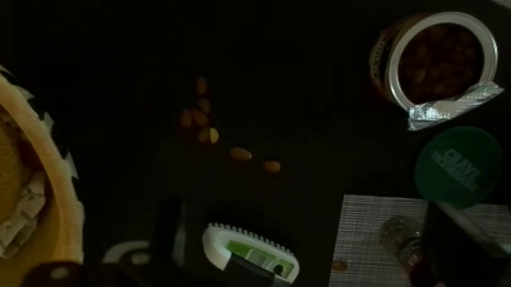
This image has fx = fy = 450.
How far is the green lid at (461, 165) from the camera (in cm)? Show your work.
Actual size ≈ 8.5 cm
Edge pixels: (417, 154), (500, 176)
Apparent size = √((500 - 417)² + (176 - 154)²) = 86 px
Distance from the camera = focal length · actual size / apparent size = 450 · 8.5 / 86 = 44.5 cm
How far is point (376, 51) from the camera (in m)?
0.40
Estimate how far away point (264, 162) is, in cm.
45.5
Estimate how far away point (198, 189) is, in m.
0.47
